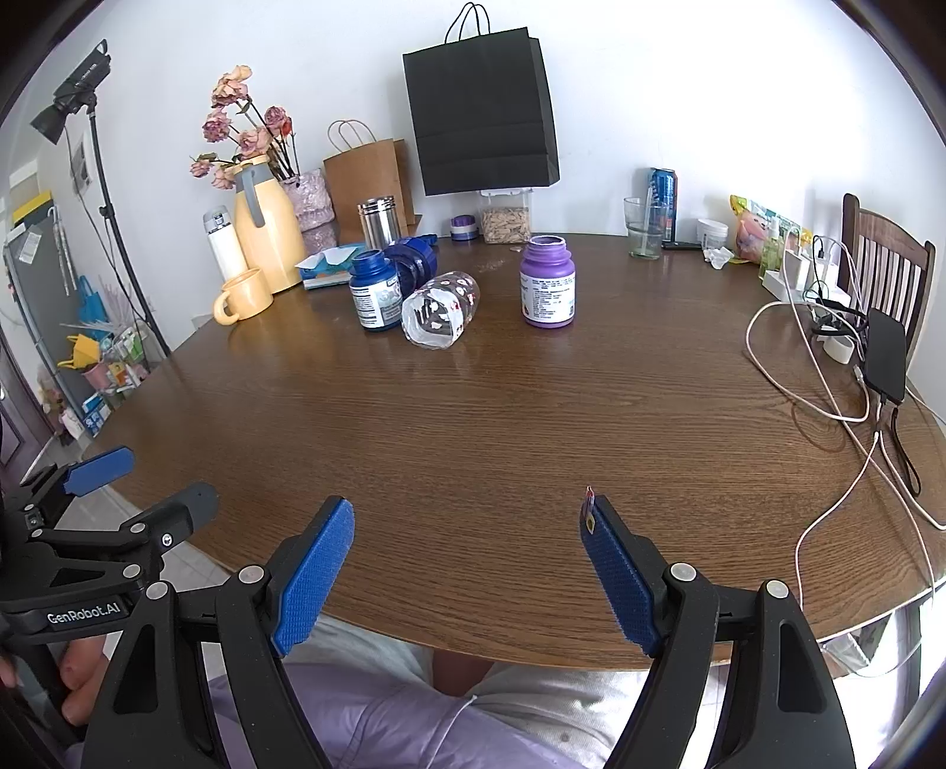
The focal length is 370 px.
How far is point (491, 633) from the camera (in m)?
0.177
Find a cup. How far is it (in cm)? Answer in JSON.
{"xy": [441, 308], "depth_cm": 38.2}
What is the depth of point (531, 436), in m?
0.292
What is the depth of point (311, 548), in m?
0.083
